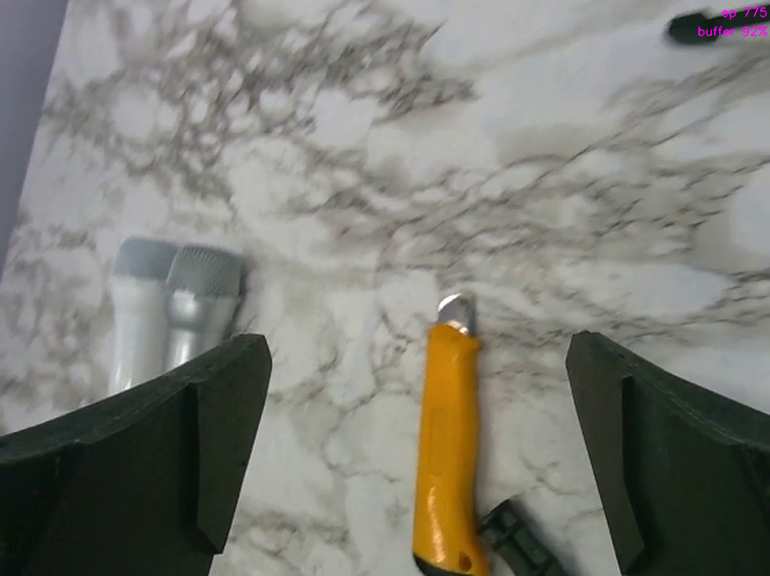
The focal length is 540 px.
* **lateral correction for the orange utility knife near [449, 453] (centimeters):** 1.1 to the right
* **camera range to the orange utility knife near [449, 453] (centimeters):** 25.7
